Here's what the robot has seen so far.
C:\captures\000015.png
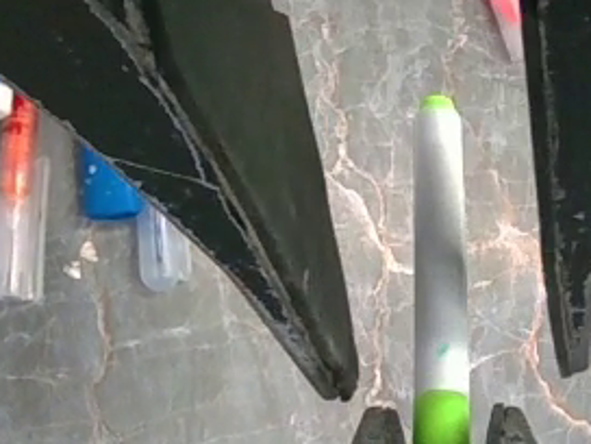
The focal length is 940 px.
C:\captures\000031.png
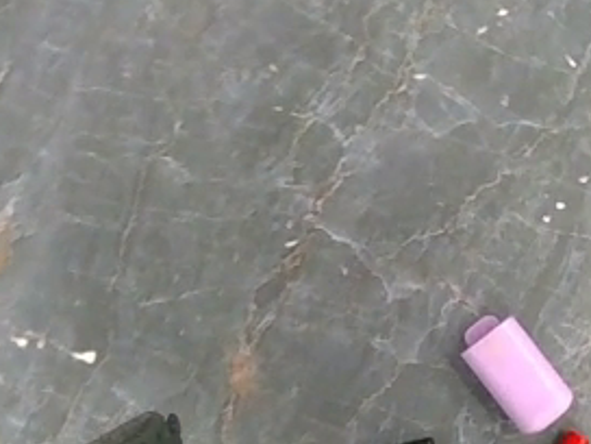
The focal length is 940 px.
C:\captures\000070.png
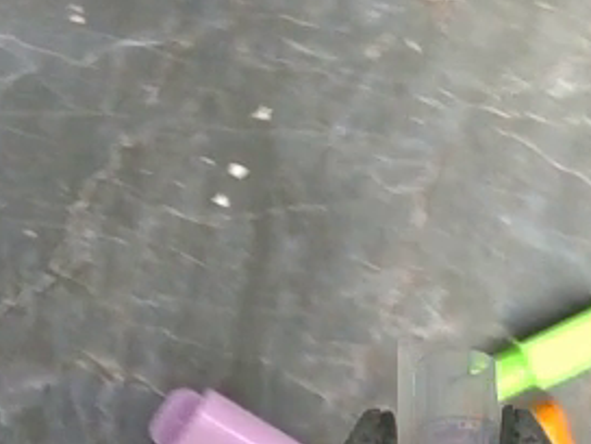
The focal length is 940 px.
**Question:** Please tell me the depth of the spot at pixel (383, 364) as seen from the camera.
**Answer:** 21.7 centimeters

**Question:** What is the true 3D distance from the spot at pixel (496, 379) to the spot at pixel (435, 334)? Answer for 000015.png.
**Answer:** 19.6 centimeters

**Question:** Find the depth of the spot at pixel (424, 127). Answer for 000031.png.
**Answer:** 35.8 centimeters

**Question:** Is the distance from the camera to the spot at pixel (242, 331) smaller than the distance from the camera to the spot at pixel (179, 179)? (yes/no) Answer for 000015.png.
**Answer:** No

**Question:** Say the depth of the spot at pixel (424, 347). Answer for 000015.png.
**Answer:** 14.9 centimeters

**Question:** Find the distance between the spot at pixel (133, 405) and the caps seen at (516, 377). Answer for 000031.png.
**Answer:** 14.0 centimeters

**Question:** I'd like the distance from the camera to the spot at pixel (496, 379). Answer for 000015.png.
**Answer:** 33.5 centimeters

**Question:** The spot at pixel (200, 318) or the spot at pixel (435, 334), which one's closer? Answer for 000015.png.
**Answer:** The spot at pixel (435, 334)

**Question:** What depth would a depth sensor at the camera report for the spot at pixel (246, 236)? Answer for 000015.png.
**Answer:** 12.9 centimeters

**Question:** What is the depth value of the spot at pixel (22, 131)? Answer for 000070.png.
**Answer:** 21.1 centimeters

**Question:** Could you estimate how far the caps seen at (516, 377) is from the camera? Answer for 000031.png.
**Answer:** 32.3 centimeters

